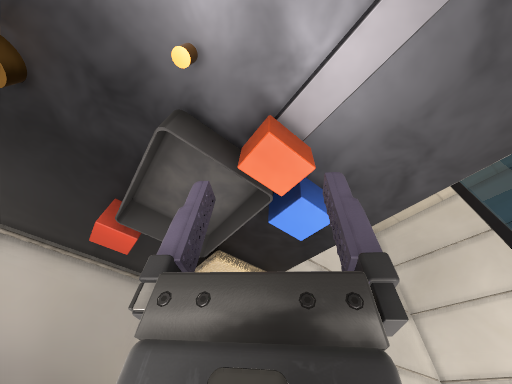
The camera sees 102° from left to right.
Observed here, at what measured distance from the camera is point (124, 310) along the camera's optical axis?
17.21 inches

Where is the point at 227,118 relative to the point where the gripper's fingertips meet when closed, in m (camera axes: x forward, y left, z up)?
(0.101, 0.038, 0.078)

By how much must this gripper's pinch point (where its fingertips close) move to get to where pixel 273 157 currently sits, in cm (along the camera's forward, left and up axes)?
(6.5, -1.0, 2.9)

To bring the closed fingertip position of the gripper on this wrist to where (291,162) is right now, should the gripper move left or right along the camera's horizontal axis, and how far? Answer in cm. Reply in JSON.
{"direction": "right", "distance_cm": 2.7}

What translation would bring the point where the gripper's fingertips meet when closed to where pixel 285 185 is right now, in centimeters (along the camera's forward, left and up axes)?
(8.6, -2.4, 0.3)

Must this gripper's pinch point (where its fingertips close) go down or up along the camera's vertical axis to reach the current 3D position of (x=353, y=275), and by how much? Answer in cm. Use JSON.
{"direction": "down", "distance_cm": 2.9}

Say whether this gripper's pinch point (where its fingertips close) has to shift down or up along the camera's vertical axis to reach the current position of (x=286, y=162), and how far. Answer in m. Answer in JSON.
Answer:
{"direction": "up", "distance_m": 0.025}

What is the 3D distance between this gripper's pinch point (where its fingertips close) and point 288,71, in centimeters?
13.1

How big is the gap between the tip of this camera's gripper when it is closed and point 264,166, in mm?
75

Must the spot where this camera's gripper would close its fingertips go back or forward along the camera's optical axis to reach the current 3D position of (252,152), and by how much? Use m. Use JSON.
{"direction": "forward", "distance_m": 0.063}

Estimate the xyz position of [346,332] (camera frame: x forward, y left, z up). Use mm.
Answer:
(53, -23, -36)

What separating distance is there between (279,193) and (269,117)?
7.8 centimetres

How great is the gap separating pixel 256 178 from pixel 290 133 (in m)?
0.058

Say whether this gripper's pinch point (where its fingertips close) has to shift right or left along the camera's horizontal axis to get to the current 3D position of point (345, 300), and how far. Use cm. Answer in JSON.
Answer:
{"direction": "right", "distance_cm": 1.9}

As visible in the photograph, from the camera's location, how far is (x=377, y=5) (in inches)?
6.06

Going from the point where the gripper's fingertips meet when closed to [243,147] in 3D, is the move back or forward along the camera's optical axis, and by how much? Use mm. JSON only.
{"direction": "forward", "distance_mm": 98}

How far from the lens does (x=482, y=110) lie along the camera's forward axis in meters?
0.208

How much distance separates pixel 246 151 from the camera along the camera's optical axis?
0.680 feet

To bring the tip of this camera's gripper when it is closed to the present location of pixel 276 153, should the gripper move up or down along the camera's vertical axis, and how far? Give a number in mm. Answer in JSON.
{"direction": "up", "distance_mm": 32}

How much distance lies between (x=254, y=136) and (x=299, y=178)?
0.204 feet
